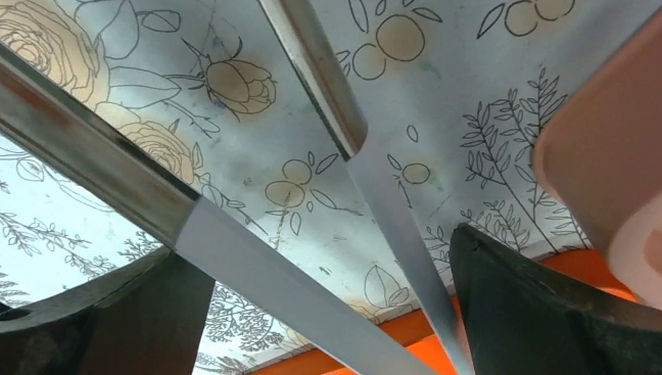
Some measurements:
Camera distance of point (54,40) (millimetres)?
Approximately 113 mm.

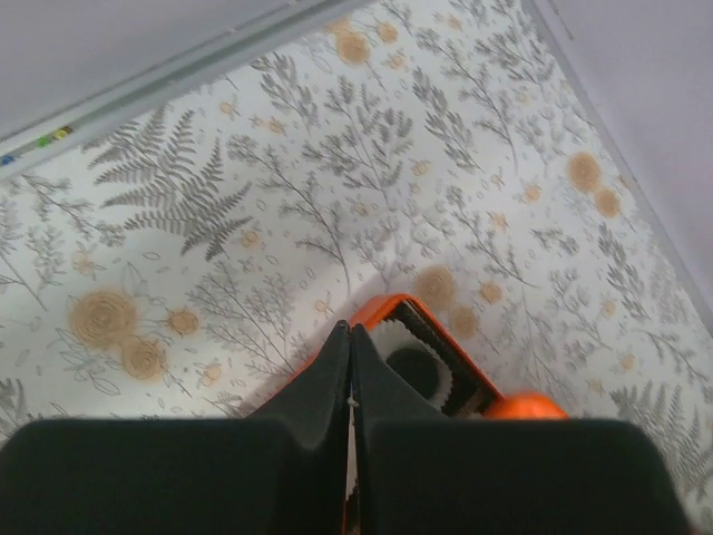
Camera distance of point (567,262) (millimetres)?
Approximately 461 mm.

